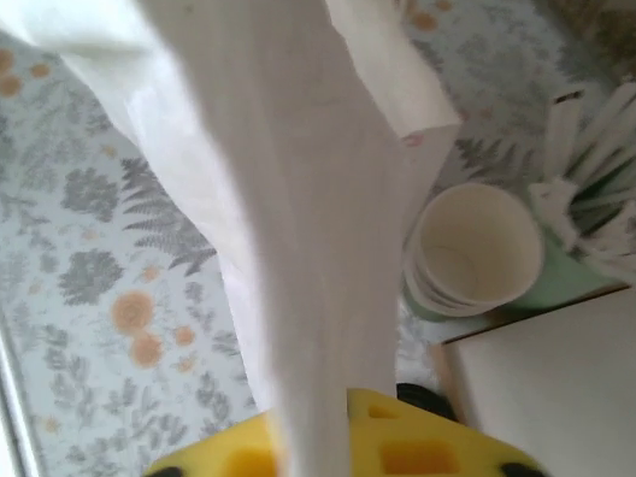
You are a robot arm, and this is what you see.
Compute the depth of the wooden-edged white box at [583, 384] in camera coordinates. Report lengths in millimeters.
Answer:
398
Compute the depth of the surface at [6, 80] in camera coordinates. Report lengths in millimeters.
Answer:
557
Compute the depth of the surface at [545, 464] in camera coordinates. Report lengths in millimeters.
Answer:
376
Compute the depth of the surface at [448, 346] in camera coordinates. Report lengths in millimeters.
Answer:
404
Compute the depth of the surface at [151, 453] in camera coordinates. Report lengths in millimeters.
Answer:
423
